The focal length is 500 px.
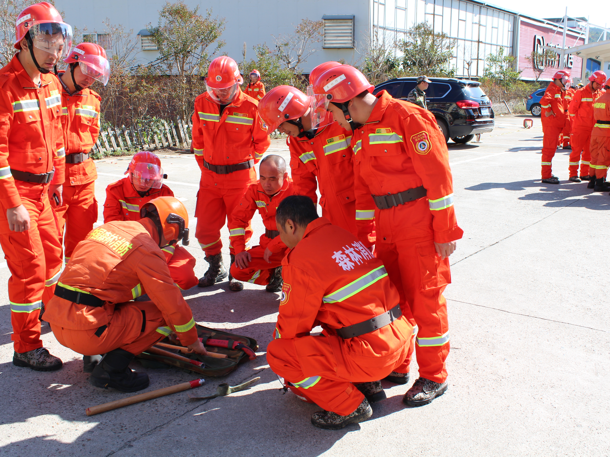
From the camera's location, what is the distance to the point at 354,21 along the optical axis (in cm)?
2563

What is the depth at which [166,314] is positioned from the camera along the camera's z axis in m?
3.12

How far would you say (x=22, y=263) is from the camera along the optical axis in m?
3.43

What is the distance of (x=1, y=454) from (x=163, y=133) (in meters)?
13.2

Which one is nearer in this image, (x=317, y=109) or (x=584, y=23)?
(x=317, y=109)

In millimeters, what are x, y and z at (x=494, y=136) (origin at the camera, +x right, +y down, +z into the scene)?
(7064, -3443, 18546)

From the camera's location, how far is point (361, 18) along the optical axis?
2563 cm

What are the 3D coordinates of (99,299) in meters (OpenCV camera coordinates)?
(-1.27, 0.44, 3.12)

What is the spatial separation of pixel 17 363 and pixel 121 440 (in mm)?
1301

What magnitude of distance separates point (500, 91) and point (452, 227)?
30521 mm

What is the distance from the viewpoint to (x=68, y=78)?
4300 mm

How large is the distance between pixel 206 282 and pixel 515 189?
6.47 m

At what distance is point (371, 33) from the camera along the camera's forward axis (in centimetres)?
2570

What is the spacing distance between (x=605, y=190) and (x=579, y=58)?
1928 inches

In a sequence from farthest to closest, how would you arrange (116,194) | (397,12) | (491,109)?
(397,12)
(491,109)
(116,194)

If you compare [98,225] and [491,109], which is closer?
[98,225]

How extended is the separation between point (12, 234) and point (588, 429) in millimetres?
3706

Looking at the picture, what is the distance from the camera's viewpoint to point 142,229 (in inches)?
130

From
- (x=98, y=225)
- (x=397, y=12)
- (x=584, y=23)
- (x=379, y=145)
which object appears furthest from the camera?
(x=584, y=23)

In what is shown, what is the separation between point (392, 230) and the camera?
3.06m

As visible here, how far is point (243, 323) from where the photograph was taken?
4.18 metres

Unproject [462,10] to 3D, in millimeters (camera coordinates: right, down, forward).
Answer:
(10356, -14316, 32701)
